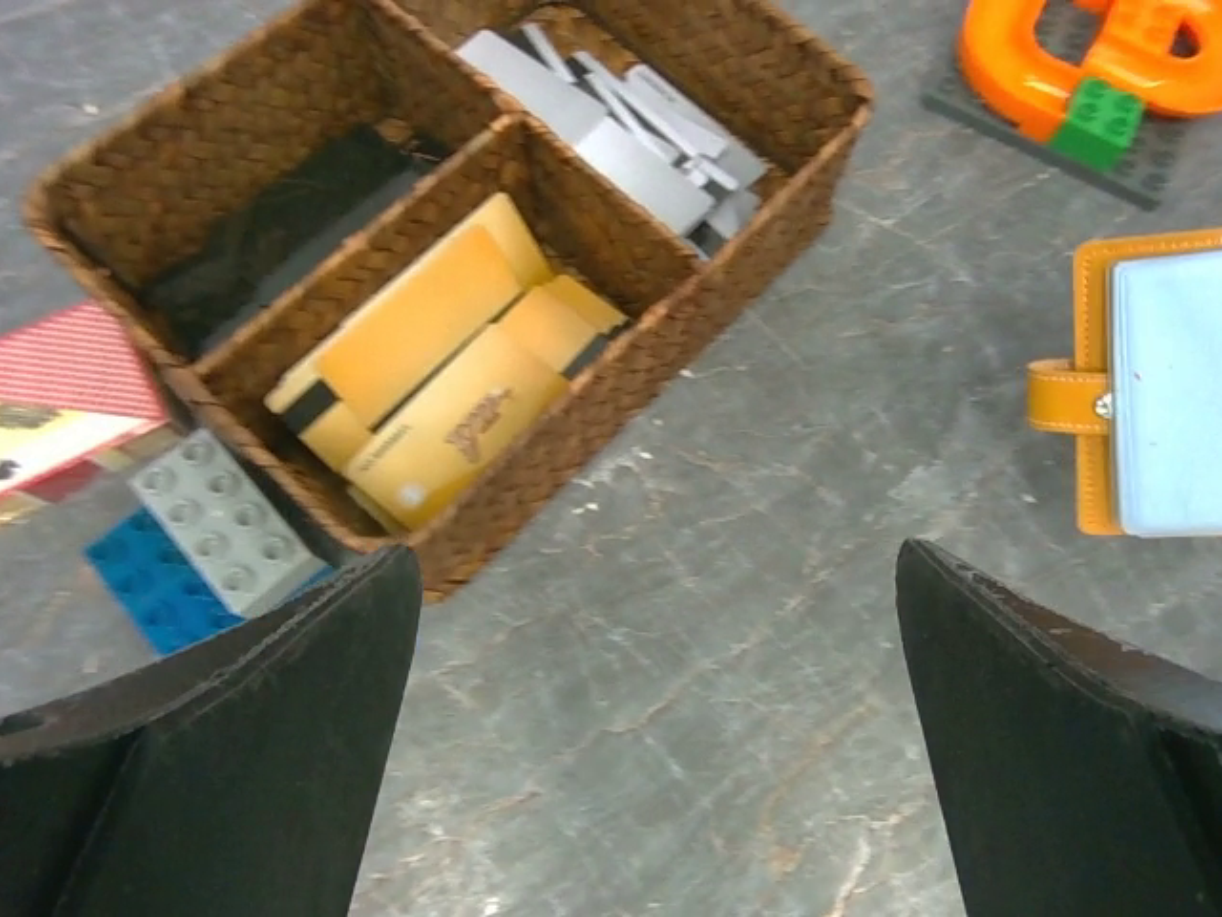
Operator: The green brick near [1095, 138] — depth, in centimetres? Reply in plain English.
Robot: The camera sees the green brick near [1095, 138] at a depth of 38.6 centimetres.
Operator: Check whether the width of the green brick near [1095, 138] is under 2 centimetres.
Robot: no
